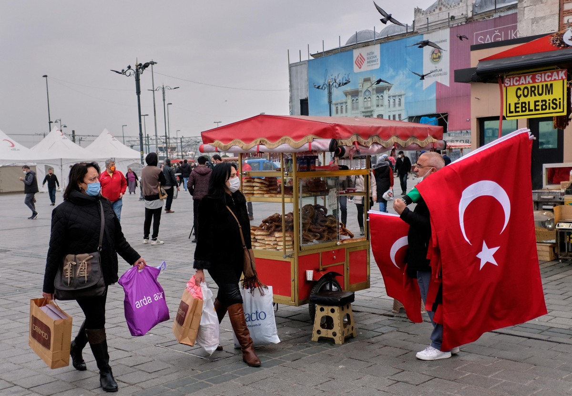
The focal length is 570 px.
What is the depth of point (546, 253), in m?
9.242
